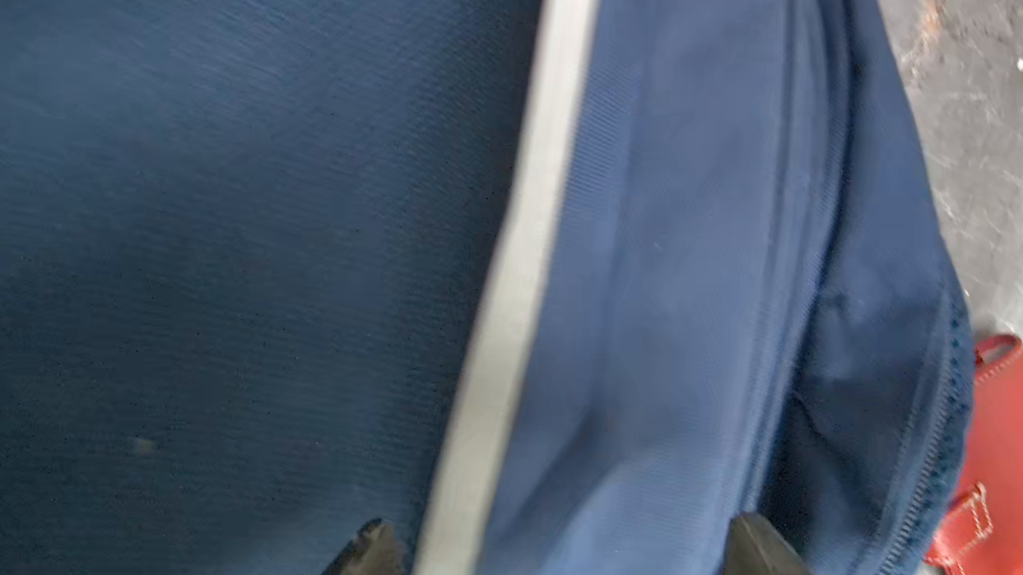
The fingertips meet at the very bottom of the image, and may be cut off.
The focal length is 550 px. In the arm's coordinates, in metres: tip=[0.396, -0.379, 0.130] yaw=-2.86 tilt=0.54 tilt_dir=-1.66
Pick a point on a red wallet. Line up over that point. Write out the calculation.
Red wallet: pixel (1014, 500)
Spot straight below the gripper: (543, 532)
Error right in the picture ~ 0.230 m
Error up in the picture ~ -0.049 m, after correcting for the viewing angle (in raw pixels, the point is above the landing spot)
Picture right, in the arm's axes = (cos(yaw), sin(yaw)) = (cos(-2.86), sin(-2.86)) = (-0.961, -0.278)
Picture up, in the arm's axes = (-sin(yaw), cos(yaw)) = (0.278, -0.961)
Move = error right * picture right + error up * picture up = 0.230 * (-0.961, -0.278) + (-0.049) * (0.278, -0.961) = (-0.235, -0.017) m
New position = tip + move = (0.396, -0.379) + (-0.235, -0.017) = (0.161, -0.396) m
Distance to move = sqrt((-0.235)**2 + (-0.017)**2) = 0.236 m
Already lined up (within 0.02 m)? 0.236 >= 0.02, so no
